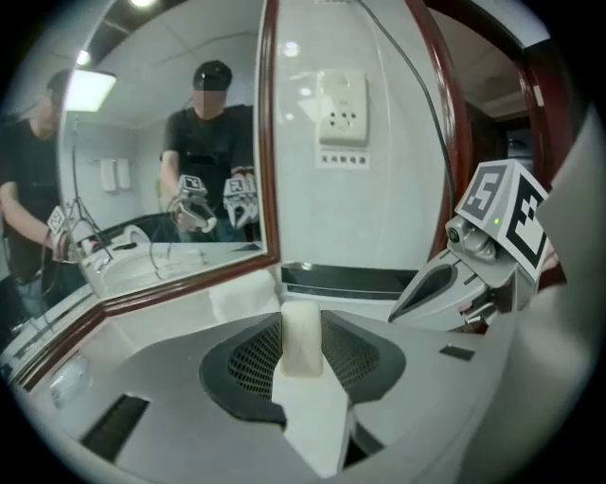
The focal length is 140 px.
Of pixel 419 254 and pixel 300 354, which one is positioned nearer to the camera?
pixel 300 354

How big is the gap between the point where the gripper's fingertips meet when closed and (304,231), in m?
0.206

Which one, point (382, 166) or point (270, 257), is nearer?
point (382, 166)

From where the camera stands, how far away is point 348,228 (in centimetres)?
28.3

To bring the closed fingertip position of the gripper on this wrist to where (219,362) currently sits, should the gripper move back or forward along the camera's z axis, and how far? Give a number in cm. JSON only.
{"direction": "back", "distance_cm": 6.6}

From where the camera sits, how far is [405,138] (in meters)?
0.198

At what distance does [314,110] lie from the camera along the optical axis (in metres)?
0.211

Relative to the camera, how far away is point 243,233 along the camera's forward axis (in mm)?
278

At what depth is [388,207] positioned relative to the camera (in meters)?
0.252

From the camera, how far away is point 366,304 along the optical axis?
0.322 meters

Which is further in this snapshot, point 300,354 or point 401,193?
point 401,193

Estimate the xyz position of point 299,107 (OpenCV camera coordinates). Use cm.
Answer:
(0.0, -25.1, 21.3)

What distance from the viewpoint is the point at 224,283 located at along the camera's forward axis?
0.242m

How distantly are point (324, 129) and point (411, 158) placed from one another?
17.5cm

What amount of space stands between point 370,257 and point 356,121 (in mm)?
272

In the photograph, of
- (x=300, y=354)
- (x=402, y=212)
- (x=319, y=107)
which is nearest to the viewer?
(x=300, y=354)

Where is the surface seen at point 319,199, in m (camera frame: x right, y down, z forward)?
(0.039, -0.078, 0.275)

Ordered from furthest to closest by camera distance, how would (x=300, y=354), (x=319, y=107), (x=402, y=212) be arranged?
(x=402, y=212) → (x=319, y=107) → (x=300, y=354)

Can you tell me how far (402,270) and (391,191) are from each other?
0.183m

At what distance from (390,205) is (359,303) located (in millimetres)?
245

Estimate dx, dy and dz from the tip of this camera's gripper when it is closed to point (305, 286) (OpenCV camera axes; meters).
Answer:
(0.006, 0.068, 0.239)

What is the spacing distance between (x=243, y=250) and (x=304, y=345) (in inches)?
8.94

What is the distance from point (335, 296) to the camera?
342 mm

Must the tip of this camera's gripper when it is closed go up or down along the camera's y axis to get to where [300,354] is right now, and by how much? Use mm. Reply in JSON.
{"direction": "down", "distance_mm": 41}

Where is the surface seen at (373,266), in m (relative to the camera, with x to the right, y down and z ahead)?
(0.167, 0.062, 0.299)

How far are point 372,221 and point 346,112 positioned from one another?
0.697 ft

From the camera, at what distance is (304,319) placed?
10.4 cm
